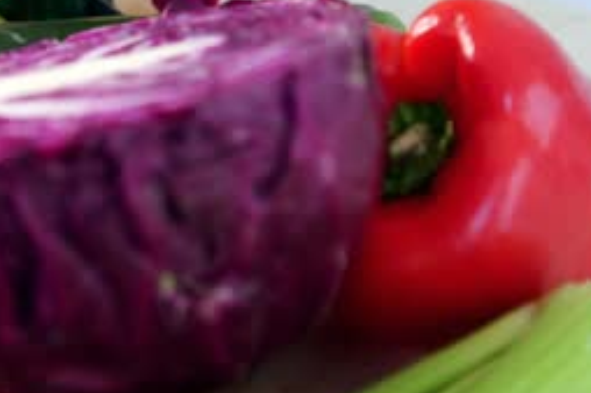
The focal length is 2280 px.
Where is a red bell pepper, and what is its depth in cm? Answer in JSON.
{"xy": [485, 177], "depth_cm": 56.5}
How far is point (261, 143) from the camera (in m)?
0.52
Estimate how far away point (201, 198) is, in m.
0.51
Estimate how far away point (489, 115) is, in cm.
57.7
